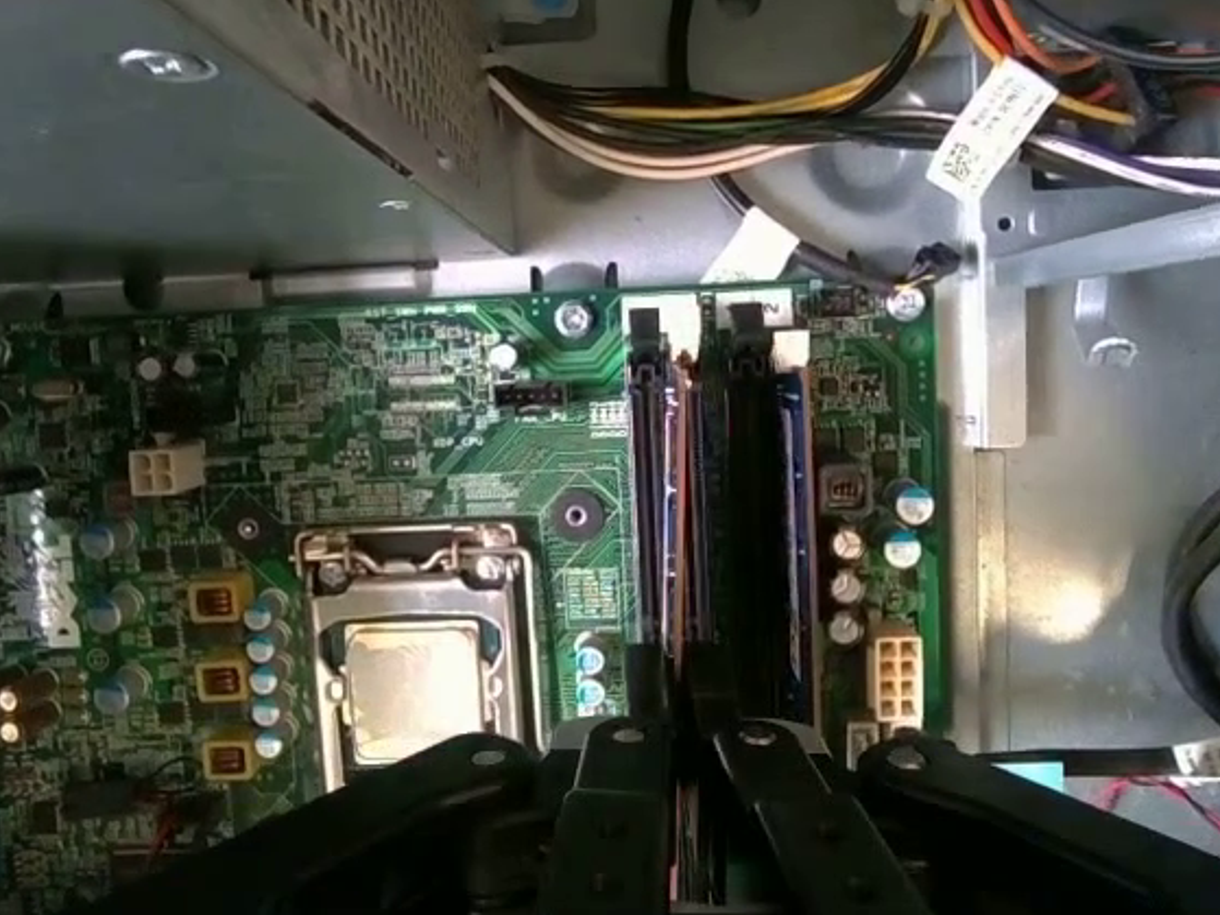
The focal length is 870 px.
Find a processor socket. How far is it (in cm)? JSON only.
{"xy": [420, 608], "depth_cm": 19.1}
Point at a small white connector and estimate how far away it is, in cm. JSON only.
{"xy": [166, 468], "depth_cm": 18.7}
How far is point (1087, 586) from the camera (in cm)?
20.8
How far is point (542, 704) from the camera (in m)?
0.194
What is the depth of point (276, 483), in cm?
19.5
